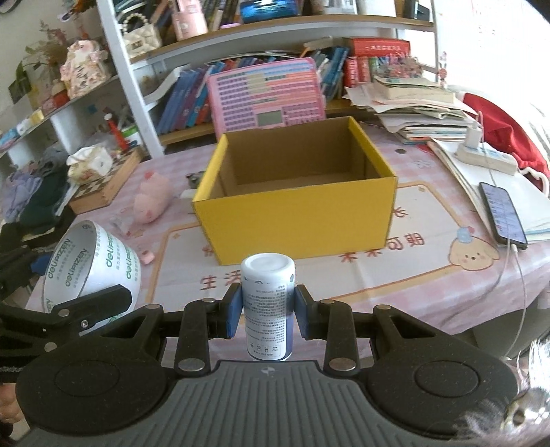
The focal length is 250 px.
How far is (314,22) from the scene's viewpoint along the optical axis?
0.593 metres

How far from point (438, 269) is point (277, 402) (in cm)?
34.6

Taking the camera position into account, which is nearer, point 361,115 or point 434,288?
point 434,288

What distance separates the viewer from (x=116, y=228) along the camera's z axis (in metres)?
0.510

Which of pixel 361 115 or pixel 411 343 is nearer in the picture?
pixel 411 343

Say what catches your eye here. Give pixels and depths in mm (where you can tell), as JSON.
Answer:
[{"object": "phone", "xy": [504, 215]}, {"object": "small white bottle", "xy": [268, 292], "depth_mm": 120}, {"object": "tape roll", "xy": [91, 261]}, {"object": "open yellow cardboard box", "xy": [299, 220], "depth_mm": 309}, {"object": "chessboard box", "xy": [107, 182], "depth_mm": 599}]

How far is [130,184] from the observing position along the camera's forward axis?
2.168 feet

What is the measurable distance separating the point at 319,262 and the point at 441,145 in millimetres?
448

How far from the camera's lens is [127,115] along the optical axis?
2.568ft

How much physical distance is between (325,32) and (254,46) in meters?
0.260

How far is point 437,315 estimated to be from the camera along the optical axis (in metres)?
0.267

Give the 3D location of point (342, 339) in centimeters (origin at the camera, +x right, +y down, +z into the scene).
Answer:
(2.2, 3.2, 6.8)

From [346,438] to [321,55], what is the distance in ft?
2.794

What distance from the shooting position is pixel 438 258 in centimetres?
30.7

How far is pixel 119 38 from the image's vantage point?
0.487 meters

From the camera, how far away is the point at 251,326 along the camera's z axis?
128mm

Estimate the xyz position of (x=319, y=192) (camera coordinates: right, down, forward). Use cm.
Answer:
(6.0, -4.1, 27.8)

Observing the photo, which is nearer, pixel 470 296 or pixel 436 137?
pixel 470 296
